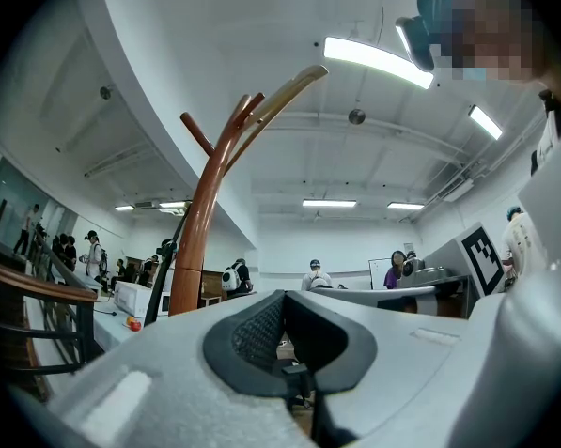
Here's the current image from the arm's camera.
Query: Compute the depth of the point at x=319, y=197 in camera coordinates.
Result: 3282 millimeters
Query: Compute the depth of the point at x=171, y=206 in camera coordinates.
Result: 3082 millimeters
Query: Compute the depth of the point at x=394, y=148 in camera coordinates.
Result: 2092 millimeters
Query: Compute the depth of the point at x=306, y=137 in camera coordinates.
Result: 2184 millimeters
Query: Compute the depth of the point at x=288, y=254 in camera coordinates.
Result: 3739 millimeters
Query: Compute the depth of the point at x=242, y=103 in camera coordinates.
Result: 313 millimeters
